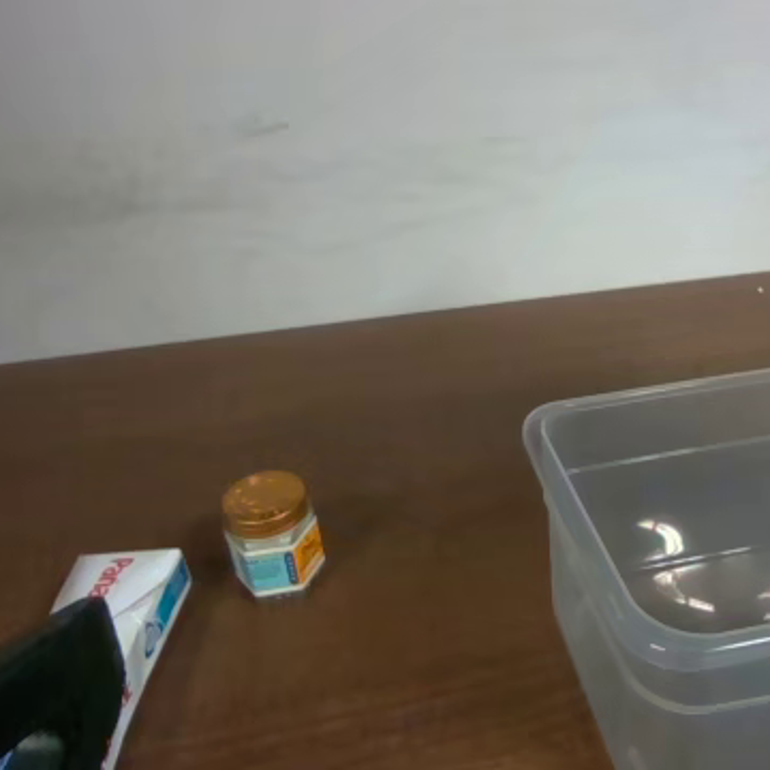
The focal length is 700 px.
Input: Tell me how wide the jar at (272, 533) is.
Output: 0.040 m
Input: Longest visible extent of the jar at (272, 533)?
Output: 0.059 m
